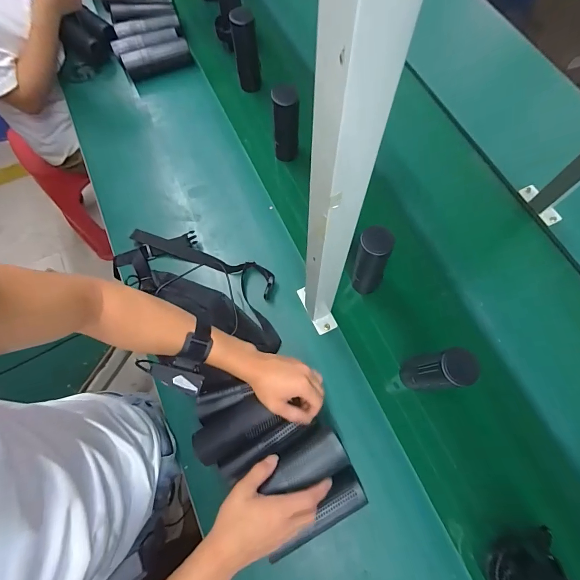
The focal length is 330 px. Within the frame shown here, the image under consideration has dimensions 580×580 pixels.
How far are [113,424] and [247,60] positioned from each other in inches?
31.40

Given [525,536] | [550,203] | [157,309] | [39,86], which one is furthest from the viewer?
[39,86]

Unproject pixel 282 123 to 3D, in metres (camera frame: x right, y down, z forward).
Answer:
(-0.015, -0.336, 0.672)

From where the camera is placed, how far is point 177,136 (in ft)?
2.651

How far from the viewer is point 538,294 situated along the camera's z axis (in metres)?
0.636

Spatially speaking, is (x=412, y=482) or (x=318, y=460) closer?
(x=318, y=460)

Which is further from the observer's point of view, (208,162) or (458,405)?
(208,162)

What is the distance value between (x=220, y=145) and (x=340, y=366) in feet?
1.898

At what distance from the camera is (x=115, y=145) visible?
0.835m

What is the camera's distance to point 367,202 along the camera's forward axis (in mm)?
690

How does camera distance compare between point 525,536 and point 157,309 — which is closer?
point 157,309

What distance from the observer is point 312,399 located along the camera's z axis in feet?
1.537

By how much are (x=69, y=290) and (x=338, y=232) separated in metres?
0.269

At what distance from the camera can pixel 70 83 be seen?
86.3 centimetres

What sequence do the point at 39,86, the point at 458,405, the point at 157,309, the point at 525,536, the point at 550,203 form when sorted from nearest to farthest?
1. the point at 157,309
2. the point at 525,536
3. the point at 458,405
4. the point at 550,203
5. the point at 39,86

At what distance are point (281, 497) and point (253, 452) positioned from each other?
0.127 meters

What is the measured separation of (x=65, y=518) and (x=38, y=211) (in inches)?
73.75

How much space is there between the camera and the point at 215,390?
561 millimetres

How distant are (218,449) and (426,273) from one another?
1.729ft

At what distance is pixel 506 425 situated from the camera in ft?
1.806

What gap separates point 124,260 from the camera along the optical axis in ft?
2.255

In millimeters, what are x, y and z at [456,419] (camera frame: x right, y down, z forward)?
(306, 239, 595)

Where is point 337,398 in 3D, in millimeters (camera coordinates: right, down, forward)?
(85, 192, 579)
